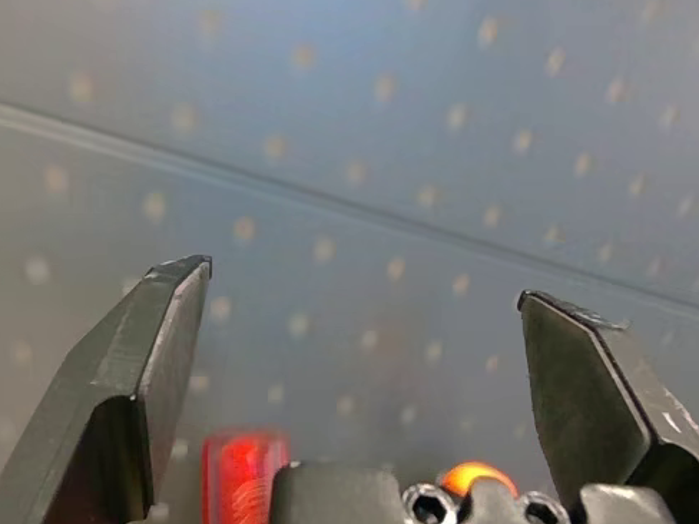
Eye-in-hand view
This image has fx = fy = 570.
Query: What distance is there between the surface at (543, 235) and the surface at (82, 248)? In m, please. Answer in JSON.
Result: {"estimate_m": 0.146}
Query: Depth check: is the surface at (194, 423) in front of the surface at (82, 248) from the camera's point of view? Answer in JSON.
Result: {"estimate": false}
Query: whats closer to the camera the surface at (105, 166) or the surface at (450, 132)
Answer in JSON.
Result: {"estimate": "surface at (105, 166)"}
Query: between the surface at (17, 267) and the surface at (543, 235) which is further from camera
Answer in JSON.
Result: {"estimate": "surface at (543, 235)"}
